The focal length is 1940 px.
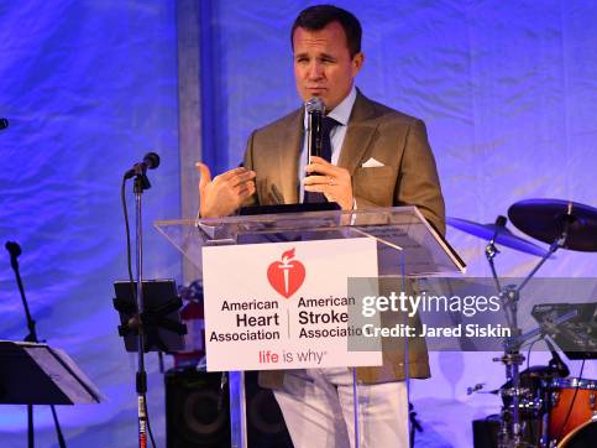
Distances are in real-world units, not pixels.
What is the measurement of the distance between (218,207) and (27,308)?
5.56m

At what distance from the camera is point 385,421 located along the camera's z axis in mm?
5423

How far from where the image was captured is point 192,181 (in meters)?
11.7

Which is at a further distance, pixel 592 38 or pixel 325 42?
pixel 592 38

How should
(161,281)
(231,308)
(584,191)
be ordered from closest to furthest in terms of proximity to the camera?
(231,308) < (161,281) < (584,191)

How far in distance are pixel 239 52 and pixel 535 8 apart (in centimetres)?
186

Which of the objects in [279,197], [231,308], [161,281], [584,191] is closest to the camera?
[231,308]

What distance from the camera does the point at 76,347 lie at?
11.5 meters

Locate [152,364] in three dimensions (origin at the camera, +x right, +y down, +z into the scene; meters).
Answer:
(-0.87, 0.84, 11.58)

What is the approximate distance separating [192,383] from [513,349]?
5.52 feet

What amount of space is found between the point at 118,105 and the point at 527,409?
12.0 ft

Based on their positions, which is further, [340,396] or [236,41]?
[236,41]

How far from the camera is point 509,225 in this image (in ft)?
36.7

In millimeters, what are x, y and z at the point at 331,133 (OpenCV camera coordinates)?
(118, -320, 6819)

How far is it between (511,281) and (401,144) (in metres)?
4.50

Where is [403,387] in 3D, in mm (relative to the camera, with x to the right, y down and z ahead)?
(291, 453, 5361)

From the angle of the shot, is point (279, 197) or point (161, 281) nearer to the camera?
point (279, 197)

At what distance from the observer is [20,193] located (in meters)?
11.7

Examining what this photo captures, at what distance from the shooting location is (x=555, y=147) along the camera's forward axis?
36.4 ft

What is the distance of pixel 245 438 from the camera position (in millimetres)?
5407

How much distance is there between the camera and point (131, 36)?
39.0 feet

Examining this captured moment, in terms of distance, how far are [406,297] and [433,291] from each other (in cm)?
484

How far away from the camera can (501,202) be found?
11.2 m
